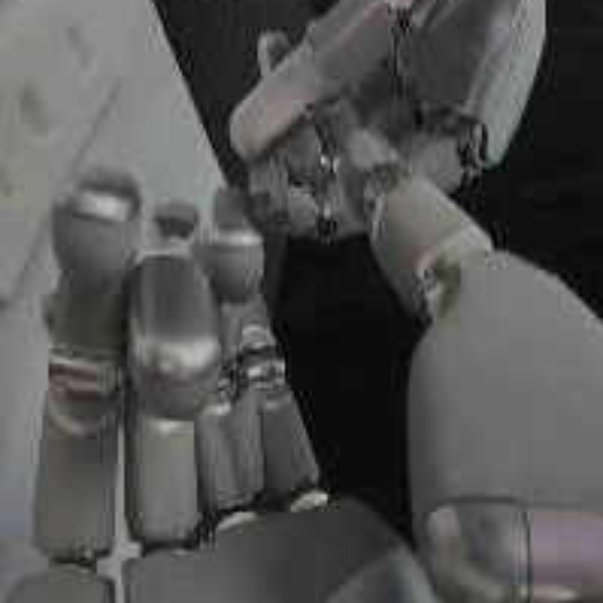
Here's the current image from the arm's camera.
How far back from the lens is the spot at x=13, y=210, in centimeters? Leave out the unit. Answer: 12.9
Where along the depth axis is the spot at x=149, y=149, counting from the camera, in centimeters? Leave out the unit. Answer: 21.6
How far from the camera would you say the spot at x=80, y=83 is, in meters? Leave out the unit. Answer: 0.155
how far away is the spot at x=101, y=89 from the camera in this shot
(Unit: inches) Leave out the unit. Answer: 6.6
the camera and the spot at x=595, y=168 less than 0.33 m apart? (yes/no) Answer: No
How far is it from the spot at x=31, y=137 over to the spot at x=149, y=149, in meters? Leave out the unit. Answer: 0.086
